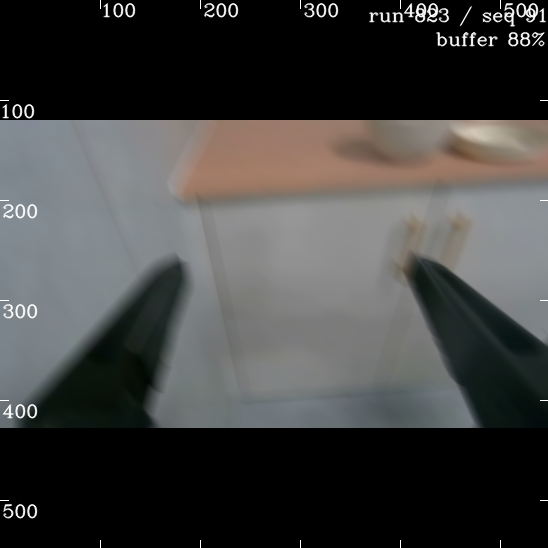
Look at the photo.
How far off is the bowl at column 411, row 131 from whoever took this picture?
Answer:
approximately 44 centimetres
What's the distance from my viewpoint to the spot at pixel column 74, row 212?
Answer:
approximately 22 centimetres
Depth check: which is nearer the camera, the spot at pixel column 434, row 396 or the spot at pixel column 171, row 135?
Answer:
the spot at pixel column 171, row 135
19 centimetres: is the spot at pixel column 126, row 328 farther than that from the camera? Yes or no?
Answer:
no
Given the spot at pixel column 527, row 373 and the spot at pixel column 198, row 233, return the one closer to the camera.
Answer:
the spot at pixel column 527, row 373
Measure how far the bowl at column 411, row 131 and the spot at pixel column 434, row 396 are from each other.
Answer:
approximately 85 centimetres
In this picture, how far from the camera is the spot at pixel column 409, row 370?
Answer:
approximately 84 centimetres
